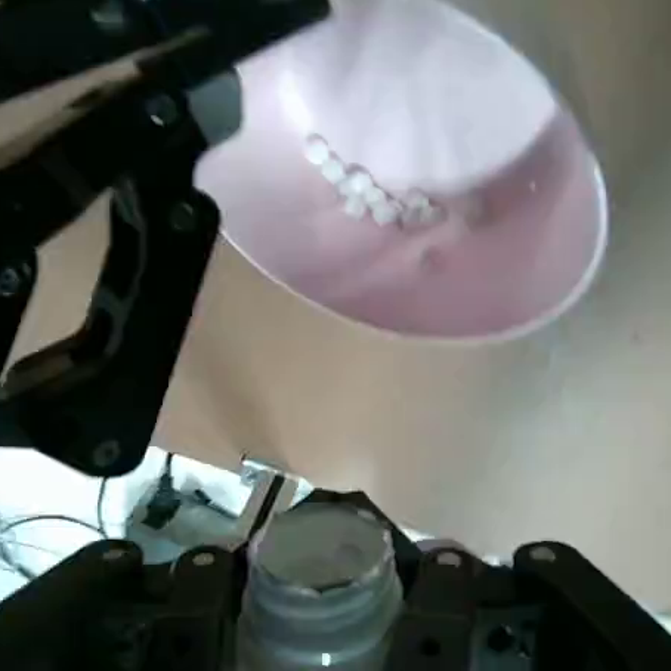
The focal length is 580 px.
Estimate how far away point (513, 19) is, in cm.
12.8
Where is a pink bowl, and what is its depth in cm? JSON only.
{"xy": [414, 184], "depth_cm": 21.3}
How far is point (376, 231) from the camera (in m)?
0.219
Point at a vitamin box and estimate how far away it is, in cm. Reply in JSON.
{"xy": [322, 547], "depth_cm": 10.8}
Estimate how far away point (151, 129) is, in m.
0.106
